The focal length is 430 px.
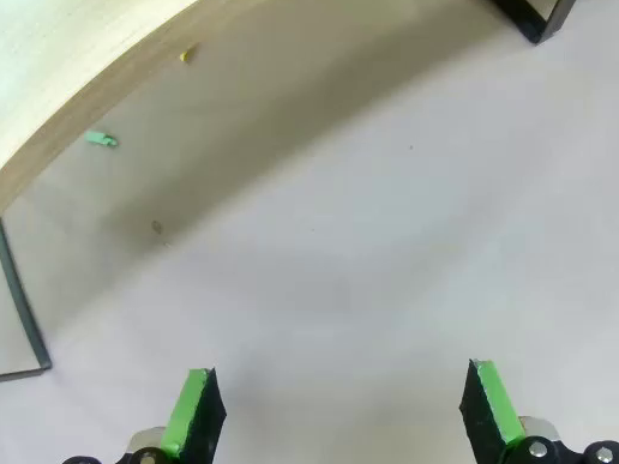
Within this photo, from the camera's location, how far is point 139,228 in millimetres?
271

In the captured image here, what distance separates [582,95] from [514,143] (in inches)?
2.52

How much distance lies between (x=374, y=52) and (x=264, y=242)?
139mm

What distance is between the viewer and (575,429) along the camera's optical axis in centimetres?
19.9

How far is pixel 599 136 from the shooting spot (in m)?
0.225

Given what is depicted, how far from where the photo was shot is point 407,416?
0.219 meters

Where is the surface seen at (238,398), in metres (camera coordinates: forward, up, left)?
(0.238, -0.096, 0.043)

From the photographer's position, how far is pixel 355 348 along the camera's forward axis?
9.07 inches

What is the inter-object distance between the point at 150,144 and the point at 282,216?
0.109 m

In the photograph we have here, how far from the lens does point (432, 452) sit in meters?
0.213

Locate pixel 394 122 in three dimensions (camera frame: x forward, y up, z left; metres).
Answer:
(0.249, 0.066, -0.049)

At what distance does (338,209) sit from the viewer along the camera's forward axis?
0.806ft

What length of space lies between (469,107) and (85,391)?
312 millimetres

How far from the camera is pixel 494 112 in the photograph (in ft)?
0.785

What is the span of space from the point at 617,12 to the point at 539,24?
0.075 metres

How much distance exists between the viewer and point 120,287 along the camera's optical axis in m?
0.268

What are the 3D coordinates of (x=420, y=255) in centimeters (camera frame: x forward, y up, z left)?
(23.3, -1.3, -6.1)

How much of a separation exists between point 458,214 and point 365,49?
121mm
